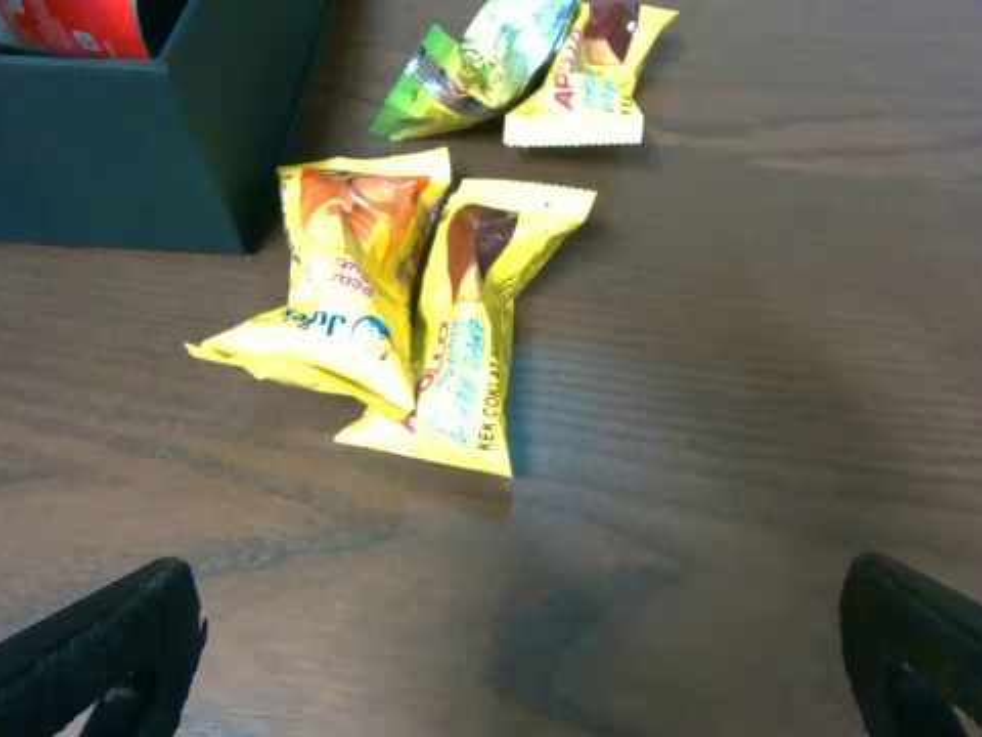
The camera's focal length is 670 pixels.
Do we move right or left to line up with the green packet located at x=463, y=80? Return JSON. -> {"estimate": "left"}
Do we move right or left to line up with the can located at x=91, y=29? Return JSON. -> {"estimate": "left"}
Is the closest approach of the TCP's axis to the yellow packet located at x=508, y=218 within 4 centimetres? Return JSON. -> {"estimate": true}
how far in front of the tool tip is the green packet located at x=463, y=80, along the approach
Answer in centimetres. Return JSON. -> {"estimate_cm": 20.8}
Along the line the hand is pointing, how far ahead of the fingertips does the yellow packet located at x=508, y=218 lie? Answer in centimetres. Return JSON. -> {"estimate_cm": 15.0}
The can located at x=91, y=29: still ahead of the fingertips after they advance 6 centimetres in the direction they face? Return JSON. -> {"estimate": true}
